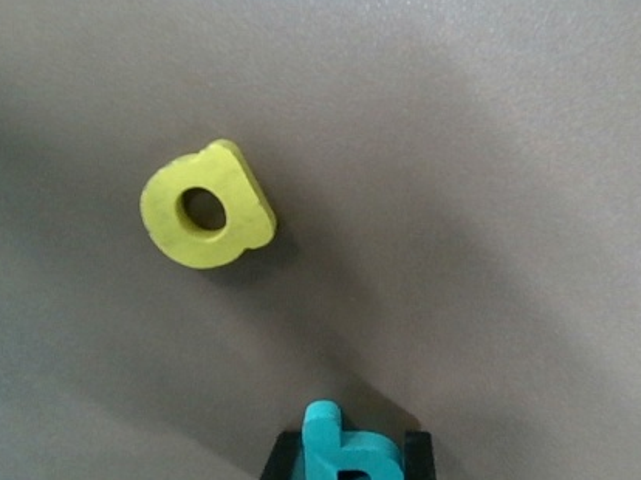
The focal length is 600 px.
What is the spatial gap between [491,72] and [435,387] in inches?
3.09

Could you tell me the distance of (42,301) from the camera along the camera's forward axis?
0.485ft

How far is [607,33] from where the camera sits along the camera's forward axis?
0.12 m

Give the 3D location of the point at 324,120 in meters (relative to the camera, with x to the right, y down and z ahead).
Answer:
(0.001, -0.026, 0.131)

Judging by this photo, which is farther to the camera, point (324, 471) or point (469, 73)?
point (324, 471)

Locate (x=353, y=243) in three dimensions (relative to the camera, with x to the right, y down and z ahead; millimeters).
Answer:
(8, 1, 140)

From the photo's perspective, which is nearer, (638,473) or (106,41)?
(106,41)

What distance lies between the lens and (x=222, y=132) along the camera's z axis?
13.3cm

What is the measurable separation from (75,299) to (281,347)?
0.05 m

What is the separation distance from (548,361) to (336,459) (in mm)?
59

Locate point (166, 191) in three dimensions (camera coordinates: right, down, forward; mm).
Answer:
(-32, -10, 132)

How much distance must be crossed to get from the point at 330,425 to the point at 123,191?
73 millimetres

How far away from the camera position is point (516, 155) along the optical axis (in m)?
0.13

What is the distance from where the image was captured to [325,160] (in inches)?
5.27

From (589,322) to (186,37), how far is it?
0.11 m

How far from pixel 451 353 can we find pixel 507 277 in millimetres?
24

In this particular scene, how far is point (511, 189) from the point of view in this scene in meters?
0.13

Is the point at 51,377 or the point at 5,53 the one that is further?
the point at 51,377

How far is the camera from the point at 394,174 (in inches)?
5.27

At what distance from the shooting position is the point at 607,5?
0.394 ft

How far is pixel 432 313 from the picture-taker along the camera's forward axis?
0.14 meters
